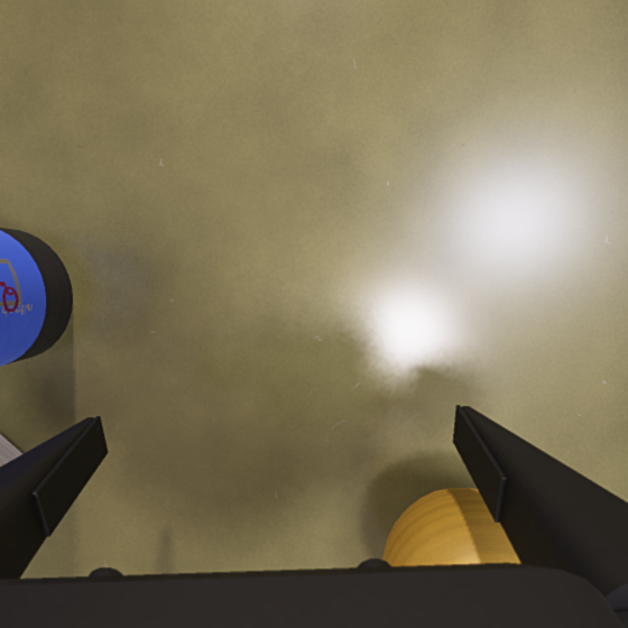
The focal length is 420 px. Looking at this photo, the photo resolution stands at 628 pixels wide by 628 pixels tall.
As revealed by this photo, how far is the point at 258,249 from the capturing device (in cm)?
15.6

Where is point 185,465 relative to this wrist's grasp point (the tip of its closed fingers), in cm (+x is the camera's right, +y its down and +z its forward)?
(-4.0, 2.6, 4.4)

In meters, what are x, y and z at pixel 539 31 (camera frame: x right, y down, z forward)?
(0.076, -0.095, 0.143)

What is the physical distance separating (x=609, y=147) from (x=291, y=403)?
14.3 cm

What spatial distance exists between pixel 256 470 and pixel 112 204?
4.50 inches

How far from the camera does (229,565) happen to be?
0.17 metres

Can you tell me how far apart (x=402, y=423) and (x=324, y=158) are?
3.97 inches

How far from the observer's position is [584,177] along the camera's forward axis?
5.75 inches

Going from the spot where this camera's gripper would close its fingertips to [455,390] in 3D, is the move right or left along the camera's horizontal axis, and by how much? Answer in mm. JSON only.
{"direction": "right", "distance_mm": 62}

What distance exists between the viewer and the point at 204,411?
163 mm

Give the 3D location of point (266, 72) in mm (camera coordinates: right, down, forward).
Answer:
(-17, -85, 150)

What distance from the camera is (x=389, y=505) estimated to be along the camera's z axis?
162mm

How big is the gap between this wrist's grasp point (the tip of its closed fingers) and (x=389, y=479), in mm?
63

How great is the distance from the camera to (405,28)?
0.477 feet

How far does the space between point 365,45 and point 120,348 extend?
0.464ft

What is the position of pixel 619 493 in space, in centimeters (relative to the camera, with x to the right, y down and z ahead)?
(11.2, 6.6, 15.6)

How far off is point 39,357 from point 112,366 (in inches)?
1.16

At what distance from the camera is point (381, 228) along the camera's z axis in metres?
0.15

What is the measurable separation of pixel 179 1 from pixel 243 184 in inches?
2.63

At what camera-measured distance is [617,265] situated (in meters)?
0.15

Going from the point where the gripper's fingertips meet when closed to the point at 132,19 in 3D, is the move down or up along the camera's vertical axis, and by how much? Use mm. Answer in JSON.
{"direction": "up", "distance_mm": 138}

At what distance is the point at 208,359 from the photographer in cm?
16.1
